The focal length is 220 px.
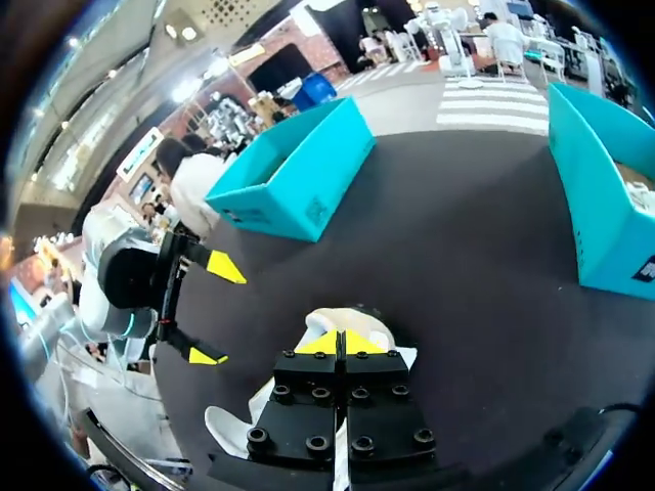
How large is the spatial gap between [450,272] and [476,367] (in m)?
0.118

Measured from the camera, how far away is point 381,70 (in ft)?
13.247

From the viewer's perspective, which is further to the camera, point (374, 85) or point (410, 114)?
point (374, 85)

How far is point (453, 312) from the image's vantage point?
0.211m

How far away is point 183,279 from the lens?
0.654 meters

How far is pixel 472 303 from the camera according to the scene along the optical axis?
204 mm

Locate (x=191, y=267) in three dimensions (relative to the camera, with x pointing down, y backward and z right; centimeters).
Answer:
(5.9, -66.4, -56.0)

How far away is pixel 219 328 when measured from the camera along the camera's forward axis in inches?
15.49

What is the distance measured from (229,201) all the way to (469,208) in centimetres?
43.5

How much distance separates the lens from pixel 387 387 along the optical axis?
70mm

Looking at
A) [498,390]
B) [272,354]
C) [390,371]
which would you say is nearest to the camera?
[390,371]

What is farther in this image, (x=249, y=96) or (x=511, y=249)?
(x=249, y=96)

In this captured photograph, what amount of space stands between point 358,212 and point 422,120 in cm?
215.9

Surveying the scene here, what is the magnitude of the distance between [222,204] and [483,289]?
51.7 centimetres

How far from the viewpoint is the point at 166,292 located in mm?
183

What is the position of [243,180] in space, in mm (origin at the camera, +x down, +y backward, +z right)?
(-218, -585, -302)

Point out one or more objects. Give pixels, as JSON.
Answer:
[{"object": "shoe", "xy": [360, 320]}]

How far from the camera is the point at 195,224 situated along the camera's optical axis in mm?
960
